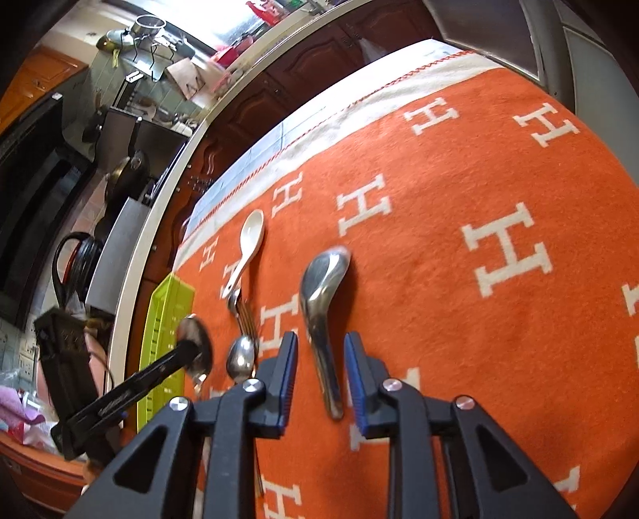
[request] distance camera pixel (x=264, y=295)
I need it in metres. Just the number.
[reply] 0.220
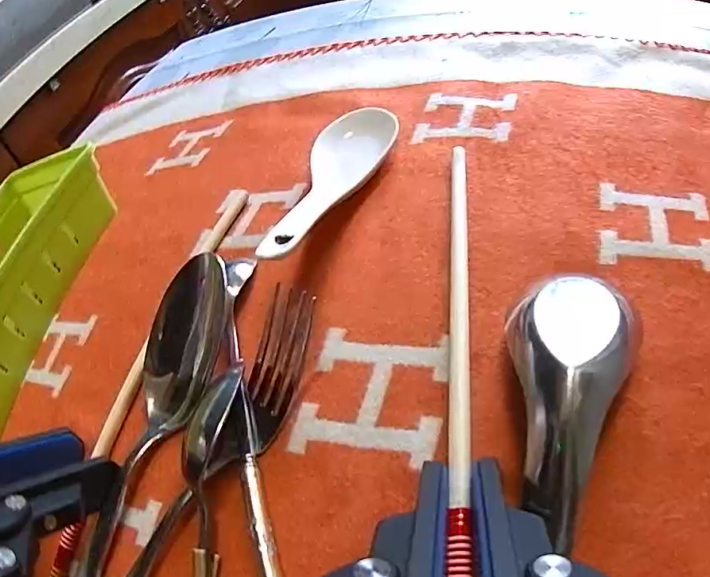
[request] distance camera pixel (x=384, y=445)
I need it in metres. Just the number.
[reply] 0.134
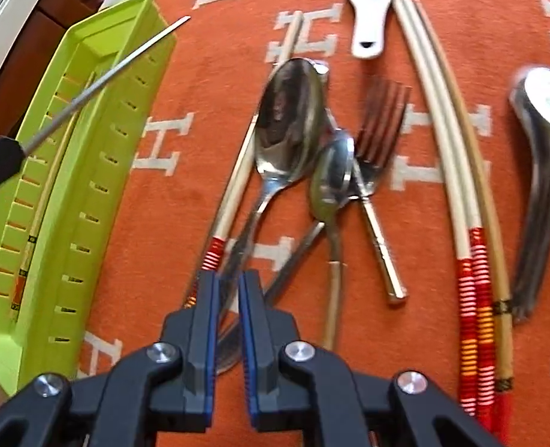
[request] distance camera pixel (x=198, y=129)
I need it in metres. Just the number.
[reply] 0.218
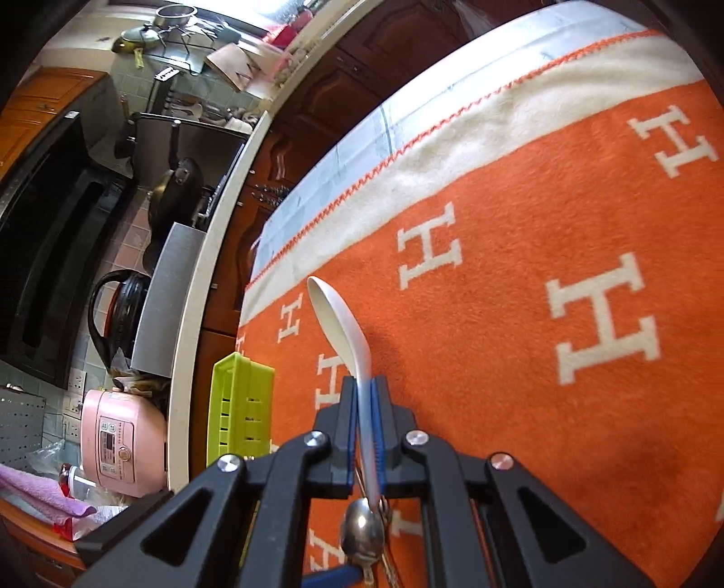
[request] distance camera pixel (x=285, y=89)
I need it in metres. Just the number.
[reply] 0.690
